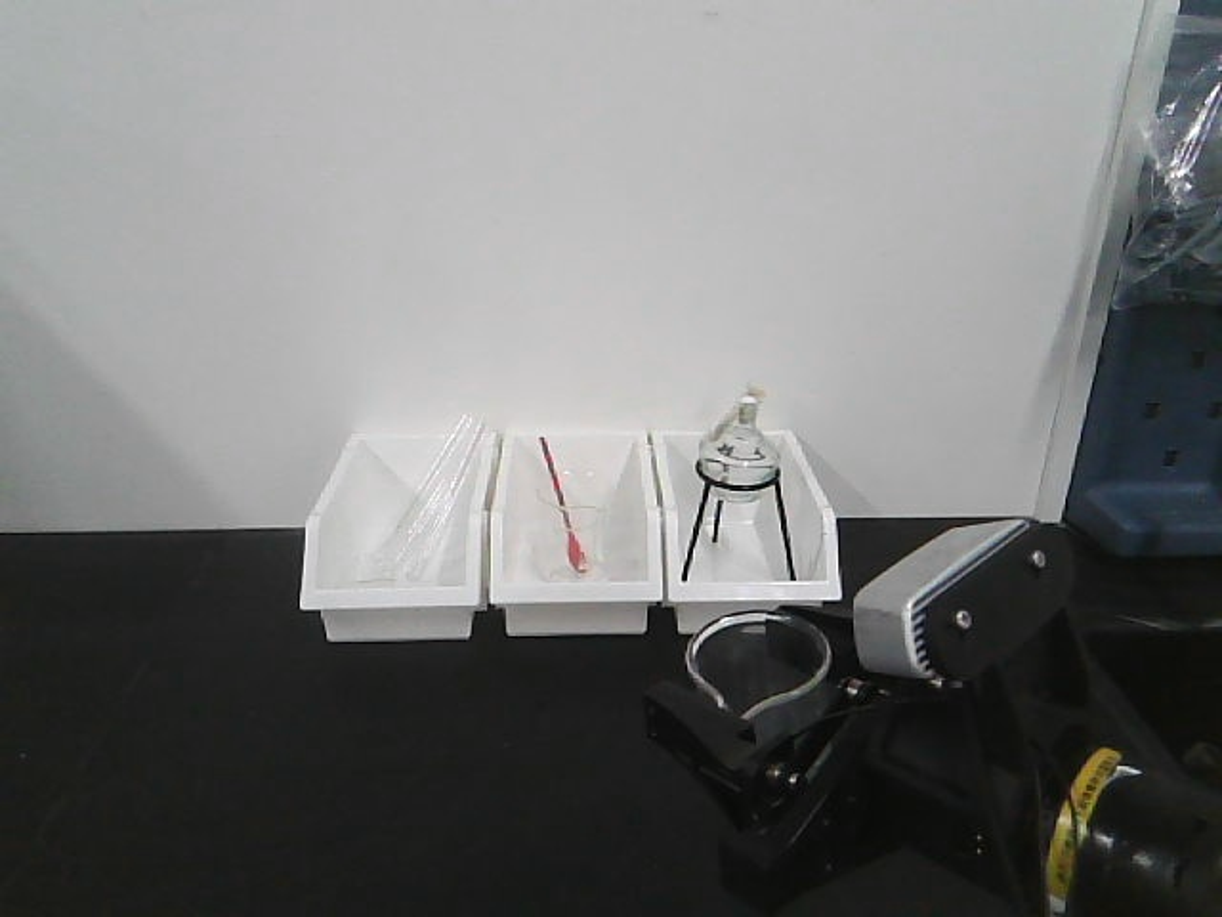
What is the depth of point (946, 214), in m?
0.94
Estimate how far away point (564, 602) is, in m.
0.84
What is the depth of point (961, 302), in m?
0.98
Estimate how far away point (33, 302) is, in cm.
93.3
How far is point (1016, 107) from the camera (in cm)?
90.0
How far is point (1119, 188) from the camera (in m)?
0.91
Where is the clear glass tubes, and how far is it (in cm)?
(422, 556), 96.6 cm
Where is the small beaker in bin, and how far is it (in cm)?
(590, 526), 99.3 cm
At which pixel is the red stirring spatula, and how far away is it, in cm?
(579, 560), 96.0 cm
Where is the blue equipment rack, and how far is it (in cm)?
(1154, 490), 102.8 cm
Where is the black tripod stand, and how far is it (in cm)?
(778, 476), 96.4 cm
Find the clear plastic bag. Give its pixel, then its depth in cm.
(1173, 243), 85.9 cm
